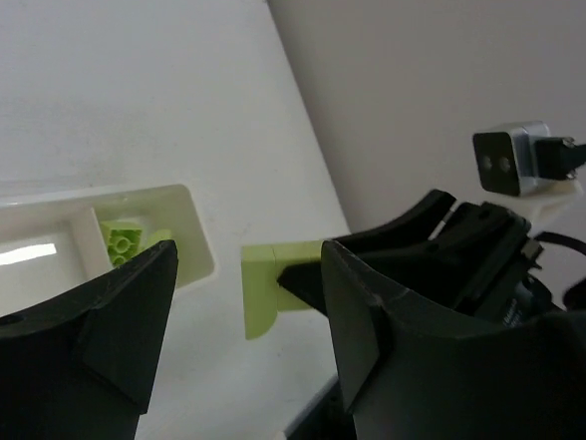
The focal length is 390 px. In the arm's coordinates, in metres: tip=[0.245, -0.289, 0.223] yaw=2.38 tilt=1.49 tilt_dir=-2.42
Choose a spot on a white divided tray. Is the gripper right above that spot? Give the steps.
White divided tray: pixel (20, 254)
Going straight down, the gripper lands at: (19, 338)
Gap right in the picture ≈ -0.020 m
Gap up in the picture ≈ 0.056 m
Picture right, in the arm's axes = (cos(yaw), sin(yaw)) = (cos(2.38), sin(2.38)) = (-0.724, 0.690)
Picture up, in the arm's axes = (-sin(yaw), cos(yaw)) = (-0.690, -0.724)
Move = gap right × picture right + gap up × picture up = -0.020 × (-0.724, 0.690) + 0.056 × (-0.690, -0.724) = (-0.024, -0.054) m
Target = tip + move = (0.245, -0.289) + (-0.024, -0.054) = (0.221, -0.343) m
Distance to move = √((-0.024)² + (-0.054)²) = 0.059 m
Lined up (within 0.02 m)? 0.059 ≥ 0.02, so no
